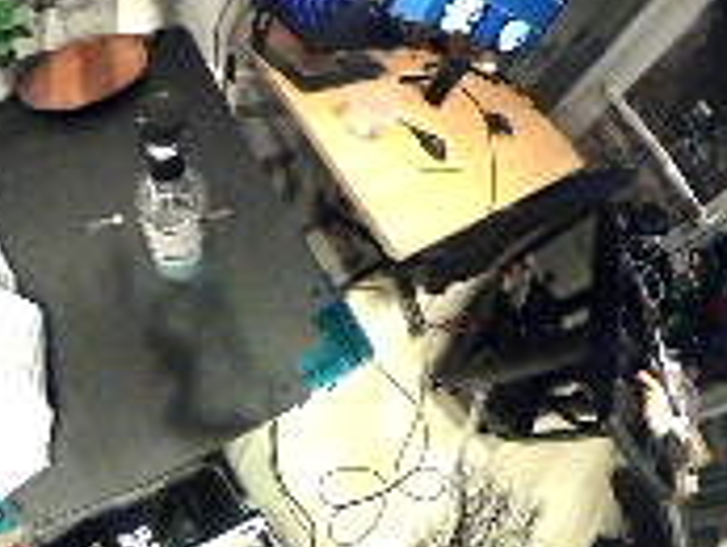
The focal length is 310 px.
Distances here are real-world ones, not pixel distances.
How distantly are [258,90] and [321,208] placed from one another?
63.3 cm

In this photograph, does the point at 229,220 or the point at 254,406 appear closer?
the point at 254,406

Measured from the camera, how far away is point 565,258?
185.5 cm

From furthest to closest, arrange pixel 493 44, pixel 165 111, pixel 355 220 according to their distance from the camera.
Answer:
pixel 355 220 → pixel 493 44 → pixel 165 111

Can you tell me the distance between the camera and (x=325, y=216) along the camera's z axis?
4.809 feet

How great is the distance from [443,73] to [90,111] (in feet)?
2.741

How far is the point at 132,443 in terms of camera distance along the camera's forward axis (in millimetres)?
260

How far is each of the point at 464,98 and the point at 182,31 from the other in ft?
2.911

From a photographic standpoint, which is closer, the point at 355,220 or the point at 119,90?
the point at 119,90

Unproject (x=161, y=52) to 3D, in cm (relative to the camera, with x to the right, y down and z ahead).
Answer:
(-44.4, -48.9, 51.5)

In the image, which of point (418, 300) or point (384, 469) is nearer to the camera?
point (384, 469)

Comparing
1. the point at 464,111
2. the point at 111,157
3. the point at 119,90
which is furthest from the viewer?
the point at 464,111

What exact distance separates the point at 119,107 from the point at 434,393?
4.723 ft

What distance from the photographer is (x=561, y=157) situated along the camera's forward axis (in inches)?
43.55

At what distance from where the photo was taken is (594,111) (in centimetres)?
137.9

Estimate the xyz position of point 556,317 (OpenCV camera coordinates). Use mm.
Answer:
(1011, 237, 1499)

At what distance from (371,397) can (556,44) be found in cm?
318.2

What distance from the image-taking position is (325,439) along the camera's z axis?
1.078 metres

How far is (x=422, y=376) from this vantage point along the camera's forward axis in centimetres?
133.2

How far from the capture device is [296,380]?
0.366 m

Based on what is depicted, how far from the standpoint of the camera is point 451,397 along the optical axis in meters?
1.354

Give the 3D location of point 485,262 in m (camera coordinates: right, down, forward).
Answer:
(0.345, -0.028, 0.862)

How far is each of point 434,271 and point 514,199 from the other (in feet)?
0.955
